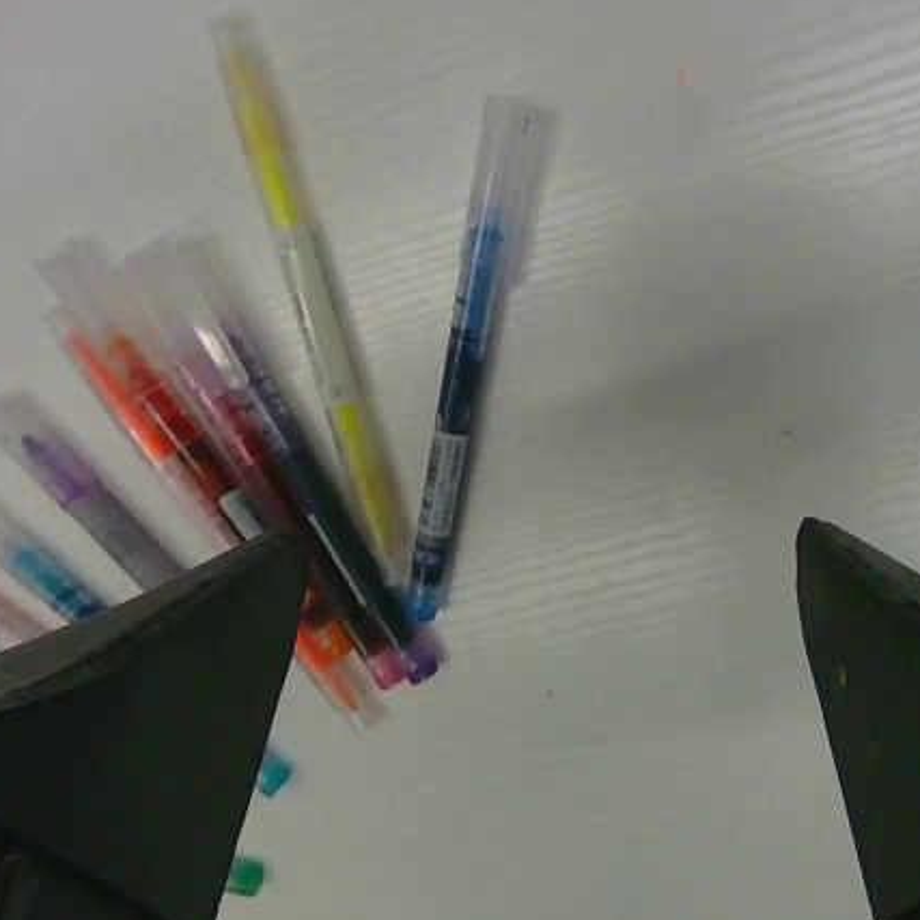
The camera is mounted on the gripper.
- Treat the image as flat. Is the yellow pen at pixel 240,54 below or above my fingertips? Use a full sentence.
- In the image, the yellow pen at pixel 240,54 is above the fingertips.
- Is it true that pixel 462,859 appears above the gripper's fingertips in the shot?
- No.
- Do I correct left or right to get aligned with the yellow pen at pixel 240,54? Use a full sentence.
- The yellow pen at pixel 240,54 lies to the gripper's left.
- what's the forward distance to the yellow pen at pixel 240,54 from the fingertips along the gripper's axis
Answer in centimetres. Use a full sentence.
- The fingertips would come level with the yellow pen at pixel 240,54 after a forward move of 13.4cm.
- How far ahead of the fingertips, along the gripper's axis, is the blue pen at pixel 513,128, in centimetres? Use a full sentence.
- Moving straight along its axis, the tool tip reaches the level of the blue pen at pixel 513,128 after 11.0cm.
